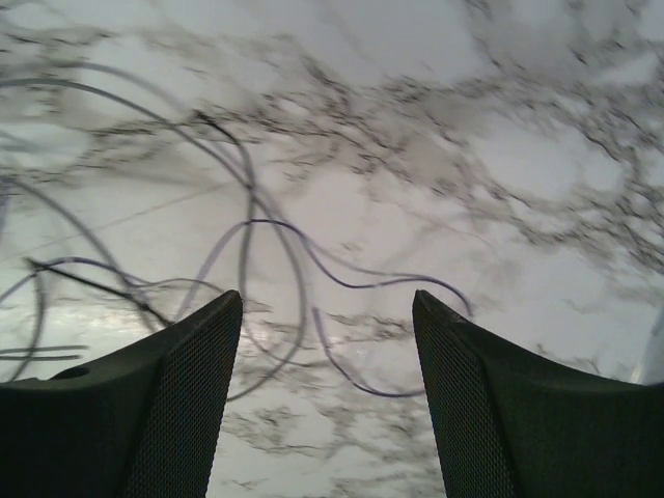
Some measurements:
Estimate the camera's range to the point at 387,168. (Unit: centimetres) 25.5
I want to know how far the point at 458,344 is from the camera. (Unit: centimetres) 9.7
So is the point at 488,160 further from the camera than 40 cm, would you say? No
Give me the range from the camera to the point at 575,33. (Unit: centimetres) 24.6
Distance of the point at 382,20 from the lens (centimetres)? 23.0
